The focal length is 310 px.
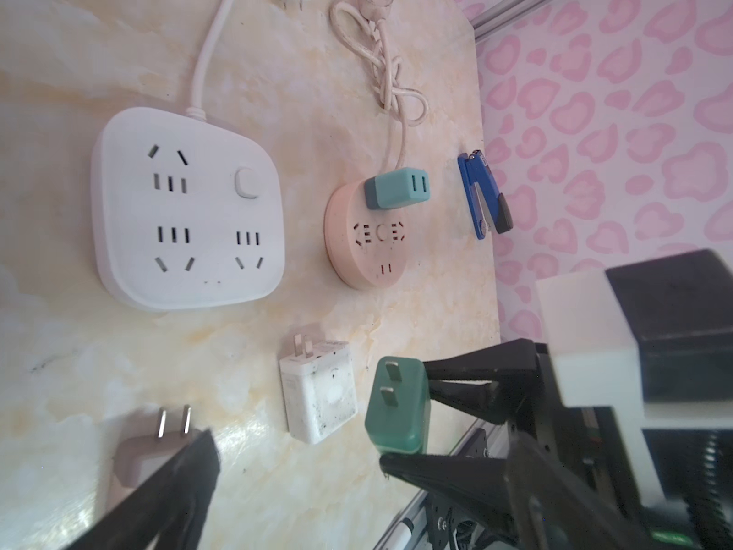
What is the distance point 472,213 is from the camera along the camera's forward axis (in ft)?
1.873

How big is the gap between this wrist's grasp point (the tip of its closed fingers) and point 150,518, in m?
0.052

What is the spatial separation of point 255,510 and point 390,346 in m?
0.189

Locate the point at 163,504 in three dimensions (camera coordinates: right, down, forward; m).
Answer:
(-0.046, 0.049, 0.069)

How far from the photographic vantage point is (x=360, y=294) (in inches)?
12.38

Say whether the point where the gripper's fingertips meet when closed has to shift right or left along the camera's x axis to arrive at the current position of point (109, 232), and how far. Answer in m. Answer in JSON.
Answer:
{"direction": "left", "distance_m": 0.114}

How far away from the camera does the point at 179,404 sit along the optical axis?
18.1cm

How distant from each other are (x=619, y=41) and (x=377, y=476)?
0.768 m

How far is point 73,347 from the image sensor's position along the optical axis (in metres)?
0.146

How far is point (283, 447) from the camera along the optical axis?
0.234 m

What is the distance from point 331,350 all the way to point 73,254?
0.162 meters

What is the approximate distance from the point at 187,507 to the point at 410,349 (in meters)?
0.320

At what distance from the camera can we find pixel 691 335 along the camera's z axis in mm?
77

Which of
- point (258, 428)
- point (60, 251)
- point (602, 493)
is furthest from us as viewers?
point (258, 428)

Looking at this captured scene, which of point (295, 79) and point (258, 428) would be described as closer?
point (258, 428)

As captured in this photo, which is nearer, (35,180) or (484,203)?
(35,180)

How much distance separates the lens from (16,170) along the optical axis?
135 millimetres

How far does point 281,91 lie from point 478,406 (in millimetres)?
266

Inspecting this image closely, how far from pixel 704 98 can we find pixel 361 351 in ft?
2.186

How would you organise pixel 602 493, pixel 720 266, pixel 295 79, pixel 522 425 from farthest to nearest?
pixel 295 79 > pixel 522 425 > pixel 602 493 > pixel 720 266

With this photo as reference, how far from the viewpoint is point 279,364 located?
0.772ft

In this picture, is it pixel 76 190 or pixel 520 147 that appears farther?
pixel 520 147

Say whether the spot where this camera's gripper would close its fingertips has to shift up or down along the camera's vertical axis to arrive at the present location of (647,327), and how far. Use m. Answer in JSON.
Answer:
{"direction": "up", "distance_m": 0.038}

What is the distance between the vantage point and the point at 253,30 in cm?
23.6

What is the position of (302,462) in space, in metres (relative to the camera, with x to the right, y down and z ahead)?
(-0.052, 0.141, 0.247)

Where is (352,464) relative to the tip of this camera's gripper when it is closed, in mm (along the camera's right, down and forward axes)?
(-11, 117, 197)

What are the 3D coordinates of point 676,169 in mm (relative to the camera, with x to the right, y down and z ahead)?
(521, -166, 528)
